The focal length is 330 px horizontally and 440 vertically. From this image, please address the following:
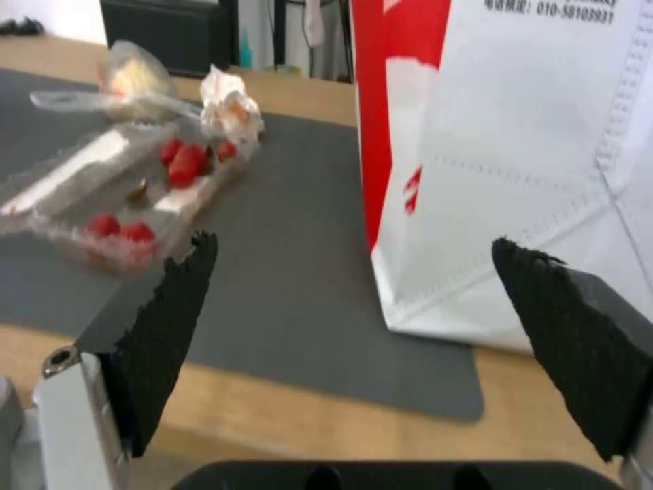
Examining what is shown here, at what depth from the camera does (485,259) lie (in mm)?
205

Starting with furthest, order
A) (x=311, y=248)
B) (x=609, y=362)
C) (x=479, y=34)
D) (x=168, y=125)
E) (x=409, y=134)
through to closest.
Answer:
(x=168, y=125) > (x=311, y=248) > (x=409, y=134) > (x=479, y=34) > (x=609, y=362)

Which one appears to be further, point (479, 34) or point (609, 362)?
point (479, 34)

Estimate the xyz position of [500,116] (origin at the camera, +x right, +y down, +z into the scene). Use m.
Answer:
(0.093, -0.052, 0.177)

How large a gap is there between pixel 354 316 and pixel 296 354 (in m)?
0.052

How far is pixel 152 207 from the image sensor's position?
1.046ft

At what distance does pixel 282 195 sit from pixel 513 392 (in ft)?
0.837

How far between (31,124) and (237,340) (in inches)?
16.12

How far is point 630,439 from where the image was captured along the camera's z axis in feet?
0.243

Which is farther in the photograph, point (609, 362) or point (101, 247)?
point (101, 247)

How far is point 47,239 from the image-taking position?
0.896ft

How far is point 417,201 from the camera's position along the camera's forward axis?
0.204m

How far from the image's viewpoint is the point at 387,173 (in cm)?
21.9

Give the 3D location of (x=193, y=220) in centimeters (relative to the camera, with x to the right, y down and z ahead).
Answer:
(-13.0, -1.7, 31.9)

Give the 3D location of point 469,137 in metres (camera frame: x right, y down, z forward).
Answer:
(0.079, -0.045, 0.185)

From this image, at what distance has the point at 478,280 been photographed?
21.1 cm

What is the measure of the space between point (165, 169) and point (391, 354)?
287 mm

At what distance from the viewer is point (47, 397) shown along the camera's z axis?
6.5cm

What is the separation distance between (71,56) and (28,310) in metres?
0.644

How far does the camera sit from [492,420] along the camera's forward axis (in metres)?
0.211

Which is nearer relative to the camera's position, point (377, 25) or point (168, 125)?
point (377, 25)

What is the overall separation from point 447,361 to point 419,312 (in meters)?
0.035

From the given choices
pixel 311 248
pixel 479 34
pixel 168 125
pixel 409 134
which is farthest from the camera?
pixel 168 125
